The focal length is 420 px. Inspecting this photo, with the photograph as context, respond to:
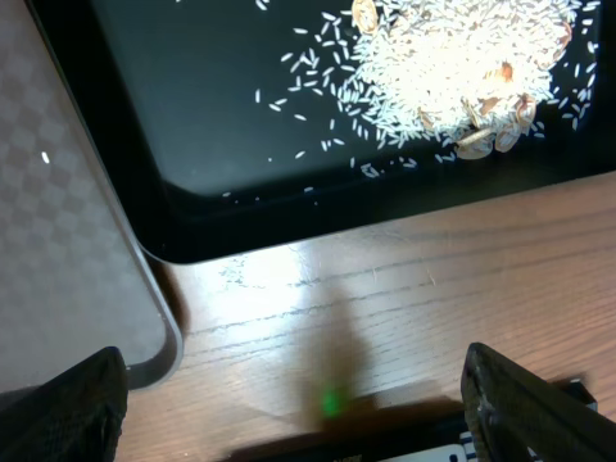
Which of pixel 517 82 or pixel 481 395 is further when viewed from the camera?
pixel 517 82

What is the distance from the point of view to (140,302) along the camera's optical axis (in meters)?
0.282

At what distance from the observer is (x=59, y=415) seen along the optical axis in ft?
0.236

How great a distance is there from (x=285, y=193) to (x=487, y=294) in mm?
162

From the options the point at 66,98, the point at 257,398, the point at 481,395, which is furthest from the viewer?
the point at 257,398

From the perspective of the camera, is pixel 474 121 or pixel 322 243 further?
pixel 322 243

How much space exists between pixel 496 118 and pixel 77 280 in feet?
0.914

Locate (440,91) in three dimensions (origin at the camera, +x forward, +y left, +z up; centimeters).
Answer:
(22.7, -7.1, 7.5)

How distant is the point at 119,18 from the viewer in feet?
0.675

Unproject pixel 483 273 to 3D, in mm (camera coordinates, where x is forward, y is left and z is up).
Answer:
(291, -119, -29)

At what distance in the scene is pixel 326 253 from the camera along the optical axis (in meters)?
0.277

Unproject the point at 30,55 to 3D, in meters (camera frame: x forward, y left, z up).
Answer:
(0.211, 0.147, 0.093)

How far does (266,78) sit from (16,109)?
5.56 inches

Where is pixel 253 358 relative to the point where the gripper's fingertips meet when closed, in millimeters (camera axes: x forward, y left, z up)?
(219, 36, -62)

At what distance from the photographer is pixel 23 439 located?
6.2cm

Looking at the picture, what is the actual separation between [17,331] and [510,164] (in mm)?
346

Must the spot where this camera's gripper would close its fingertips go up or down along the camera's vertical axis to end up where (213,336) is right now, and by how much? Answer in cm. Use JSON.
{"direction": "down", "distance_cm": 4.3}

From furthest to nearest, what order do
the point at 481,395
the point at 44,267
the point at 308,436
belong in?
the point at 308,436, the point at 44,267, the point at 481,395

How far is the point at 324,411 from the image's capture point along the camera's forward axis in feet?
1.120

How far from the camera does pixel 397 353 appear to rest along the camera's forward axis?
0.318m

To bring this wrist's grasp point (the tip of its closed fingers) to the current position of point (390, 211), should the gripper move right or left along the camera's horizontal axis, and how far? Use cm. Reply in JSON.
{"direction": "right", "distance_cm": 5.0}

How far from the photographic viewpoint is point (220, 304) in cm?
29.0

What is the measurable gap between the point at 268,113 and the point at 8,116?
14.7cm

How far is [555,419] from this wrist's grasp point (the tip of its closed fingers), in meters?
0.052

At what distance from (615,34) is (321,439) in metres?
0.342

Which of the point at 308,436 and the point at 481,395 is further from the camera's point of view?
the point at 308,436

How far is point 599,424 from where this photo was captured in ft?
0.206
